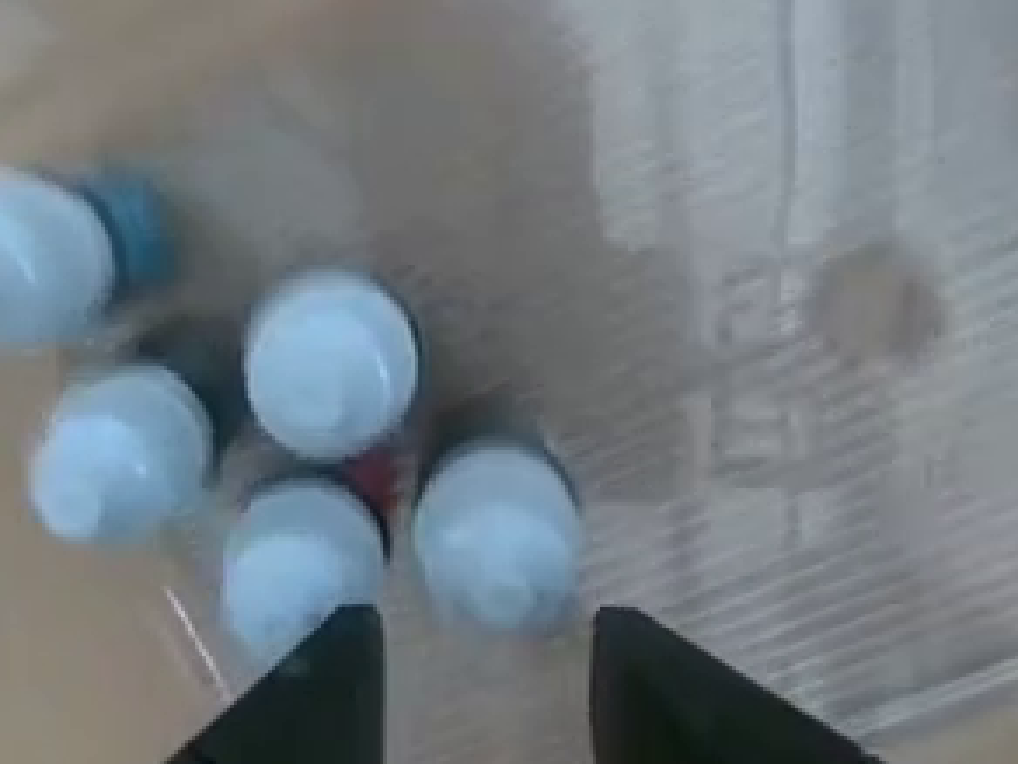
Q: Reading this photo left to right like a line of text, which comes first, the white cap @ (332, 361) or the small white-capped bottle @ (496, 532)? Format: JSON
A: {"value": "the white cap"}
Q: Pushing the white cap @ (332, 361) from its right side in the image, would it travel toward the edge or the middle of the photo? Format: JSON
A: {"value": "the edge"}
